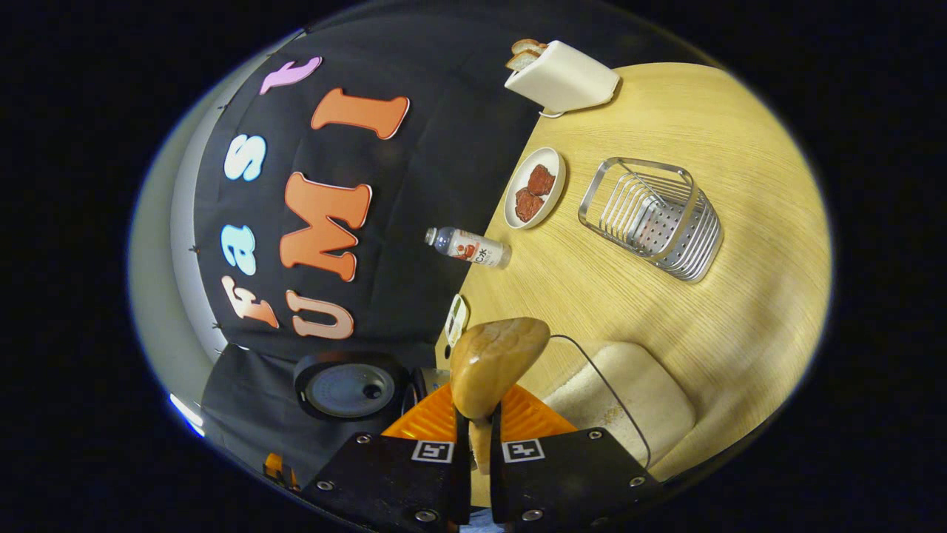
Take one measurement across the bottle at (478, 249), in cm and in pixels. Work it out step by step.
Physical span ≈ 18.2 cm
Edges: (426, 234), (509, 259)
Span in the image = sqrt((509 - 426)^2 + (259 - 234)^2) = 87 px
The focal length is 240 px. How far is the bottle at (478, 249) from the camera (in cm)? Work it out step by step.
Depth = focal length * physical span / span in the image = 240 * 18.2 / 87 = 50.2 cm
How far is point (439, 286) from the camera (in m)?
0.834
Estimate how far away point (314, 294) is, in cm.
74.9
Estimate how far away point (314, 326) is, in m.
0.824
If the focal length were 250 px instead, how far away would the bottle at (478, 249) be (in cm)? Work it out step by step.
Depth = focal length * physical span / span in the image = 250 * 18.2 / 87 = 52.3 cm
